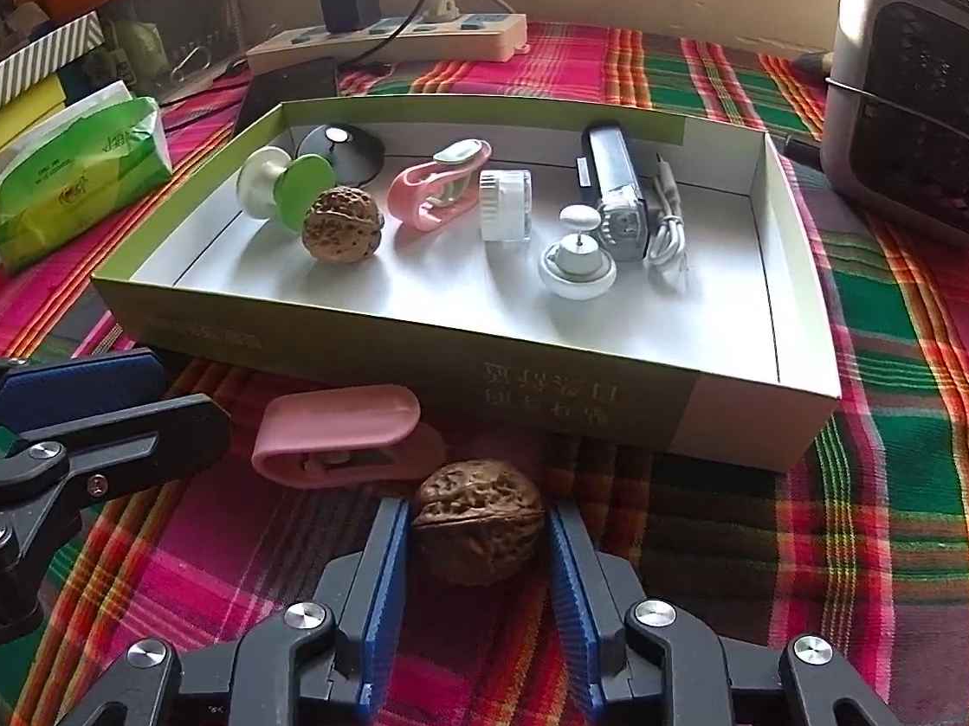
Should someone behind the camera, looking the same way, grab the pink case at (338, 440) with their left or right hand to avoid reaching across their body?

Left.

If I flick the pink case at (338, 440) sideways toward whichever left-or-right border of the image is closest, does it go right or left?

Left.

